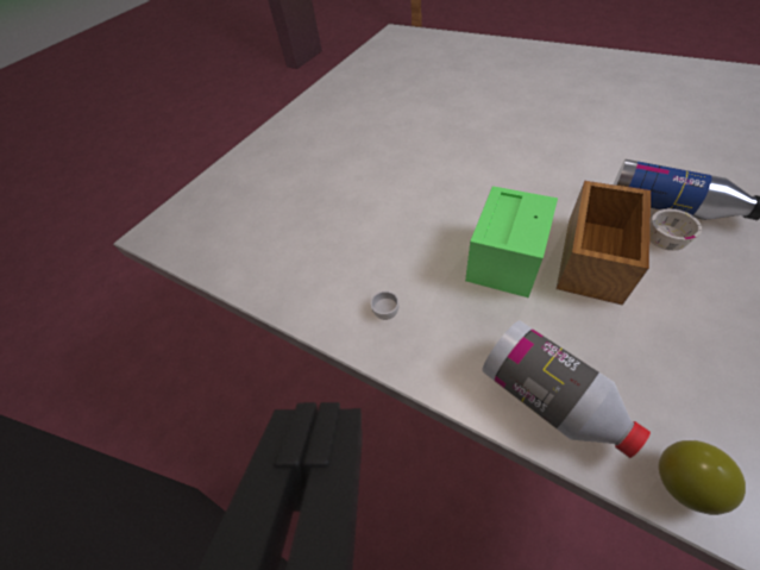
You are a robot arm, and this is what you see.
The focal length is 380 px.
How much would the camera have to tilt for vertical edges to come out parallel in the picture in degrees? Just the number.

52

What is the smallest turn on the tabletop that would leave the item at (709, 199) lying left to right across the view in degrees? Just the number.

28

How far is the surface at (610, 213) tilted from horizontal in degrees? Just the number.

90

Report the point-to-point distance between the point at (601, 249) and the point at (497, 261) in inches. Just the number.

6.4

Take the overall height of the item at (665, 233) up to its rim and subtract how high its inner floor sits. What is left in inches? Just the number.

0.9

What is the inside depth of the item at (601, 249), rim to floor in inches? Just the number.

2.4

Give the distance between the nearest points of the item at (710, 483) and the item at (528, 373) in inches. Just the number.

0.7

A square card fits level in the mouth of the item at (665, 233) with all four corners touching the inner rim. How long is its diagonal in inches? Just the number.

1.9

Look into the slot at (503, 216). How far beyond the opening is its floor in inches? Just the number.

0.2

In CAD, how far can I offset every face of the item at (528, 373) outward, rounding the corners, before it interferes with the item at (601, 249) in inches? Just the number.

3.8

